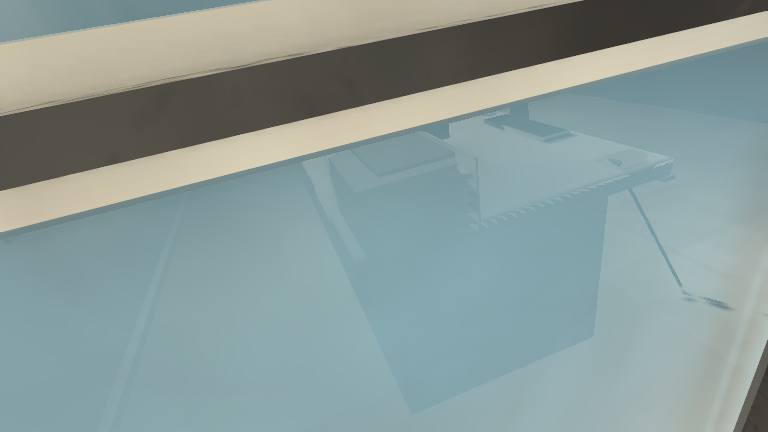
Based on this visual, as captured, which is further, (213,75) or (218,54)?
(218,54)

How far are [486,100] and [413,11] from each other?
0.11 metres

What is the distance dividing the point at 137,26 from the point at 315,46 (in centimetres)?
12.1

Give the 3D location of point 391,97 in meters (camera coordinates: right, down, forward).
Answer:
(0.005, -0.076, 0.251)

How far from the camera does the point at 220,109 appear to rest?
222 millimetres

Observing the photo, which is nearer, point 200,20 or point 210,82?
point 210,82

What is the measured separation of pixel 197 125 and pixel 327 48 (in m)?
0.10

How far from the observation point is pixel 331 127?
33.7 centimetres

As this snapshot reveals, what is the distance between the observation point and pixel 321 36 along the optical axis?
0.31 metres

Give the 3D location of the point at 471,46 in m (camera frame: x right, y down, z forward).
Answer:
(0.057, -0.110, 0.256)

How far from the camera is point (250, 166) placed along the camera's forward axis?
328mm

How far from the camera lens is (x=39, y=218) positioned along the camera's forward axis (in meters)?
0.29

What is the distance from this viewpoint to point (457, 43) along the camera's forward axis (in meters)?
0.25

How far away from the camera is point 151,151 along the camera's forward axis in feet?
0.72

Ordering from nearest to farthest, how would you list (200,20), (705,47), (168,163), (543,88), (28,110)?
(28,110) → (200,20) → (168,163) → (543,88) → (705,47)

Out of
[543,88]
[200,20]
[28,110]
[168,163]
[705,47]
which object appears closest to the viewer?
[28,110]

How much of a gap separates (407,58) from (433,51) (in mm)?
18

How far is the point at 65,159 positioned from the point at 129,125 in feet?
0.12

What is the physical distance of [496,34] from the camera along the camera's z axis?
258mm

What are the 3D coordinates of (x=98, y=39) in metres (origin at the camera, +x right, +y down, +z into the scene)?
(-0.192, -0.119, 0.264)

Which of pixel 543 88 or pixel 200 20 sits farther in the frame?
pixel 543 88

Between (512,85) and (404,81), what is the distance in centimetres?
17.3

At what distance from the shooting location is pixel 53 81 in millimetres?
265
